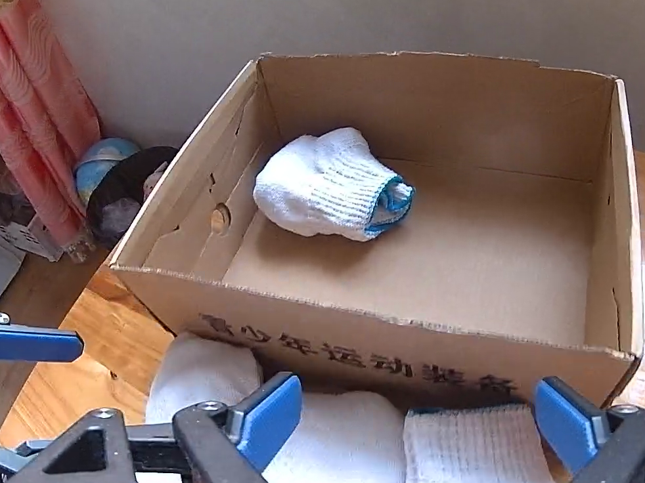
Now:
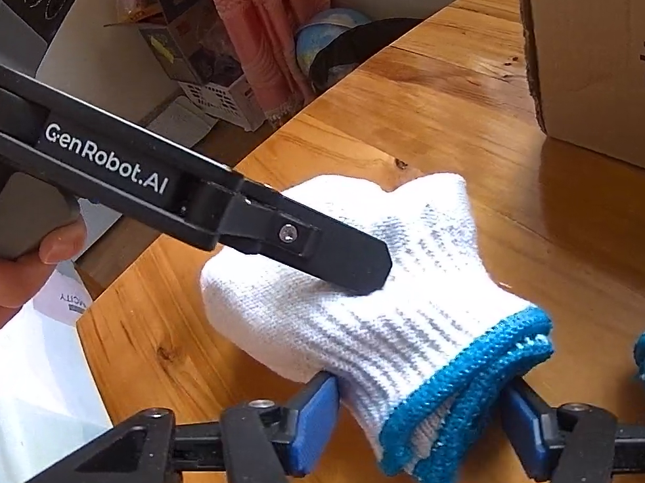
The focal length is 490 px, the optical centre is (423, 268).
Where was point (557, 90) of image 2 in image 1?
[177, 325]
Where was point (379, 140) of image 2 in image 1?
[101, 356]
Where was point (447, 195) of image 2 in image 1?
hidden
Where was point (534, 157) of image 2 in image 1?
hidden
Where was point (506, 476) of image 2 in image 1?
out of view
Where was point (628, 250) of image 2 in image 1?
hidden
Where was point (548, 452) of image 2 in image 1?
on the gripper
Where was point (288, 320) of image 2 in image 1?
out of view
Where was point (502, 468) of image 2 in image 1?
out of view
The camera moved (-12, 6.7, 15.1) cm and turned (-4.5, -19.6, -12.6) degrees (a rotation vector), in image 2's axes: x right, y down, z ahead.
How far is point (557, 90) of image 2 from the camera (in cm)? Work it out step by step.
In image 1: (177, 325)
Lens distortion: too large to triangulate
Estimated depth ≈ 20.1 cm
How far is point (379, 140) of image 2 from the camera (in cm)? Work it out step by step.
In image 1: (101, 356)
Lens distortion: too large to triangulate
Estimated depth ≈ 25.7 cm
